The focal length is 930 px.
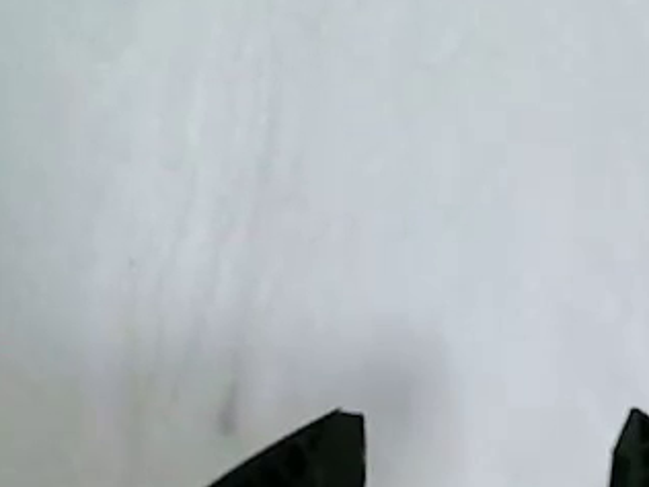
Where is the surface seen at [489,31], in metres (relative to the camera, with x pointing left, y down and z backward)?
(-0.035, -0.045, -0.200)

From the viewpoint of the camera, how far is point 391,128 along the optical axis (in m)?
0.195

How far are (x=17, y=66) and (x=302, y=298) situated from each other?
0.087 metres

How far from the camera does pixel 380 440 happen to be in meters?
0.171

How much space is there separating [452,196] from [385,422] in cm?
4.8

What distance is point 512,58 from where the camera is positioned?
0.196m

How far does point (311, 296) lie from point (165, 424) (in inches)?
1.46

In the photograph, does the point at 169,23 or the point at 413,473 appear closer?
the point at 413,473

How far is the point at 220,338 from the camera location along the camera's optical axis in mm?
184

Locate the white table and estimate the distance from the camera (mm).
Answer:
[165,124], 204 mm

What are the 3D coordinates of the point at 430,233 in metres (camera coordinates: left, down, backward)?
(-0.021, -0.002, -0.185)

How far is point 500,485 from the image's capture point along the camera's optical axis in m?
0.164

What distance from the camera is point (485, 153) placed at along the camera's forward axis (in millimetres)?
189

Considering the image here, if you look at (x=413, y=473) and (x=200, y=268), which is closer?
(x=413, y=473)

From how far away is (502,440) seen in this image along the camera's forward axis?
16.7 centimetres

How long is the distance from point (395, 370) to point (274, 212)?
0.138ft

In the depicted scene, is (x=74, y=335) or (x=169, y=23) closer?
(x=74, y=335)

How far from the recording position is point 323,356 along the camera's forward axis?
0.586 feet
